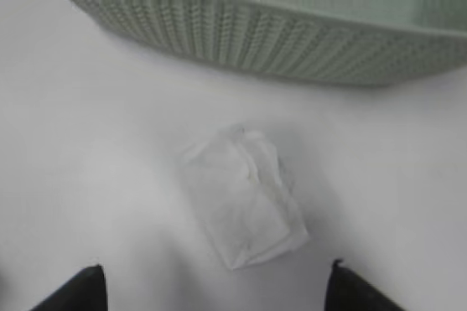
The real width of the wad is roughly 0.052m.
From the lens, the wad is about 0.195m away.
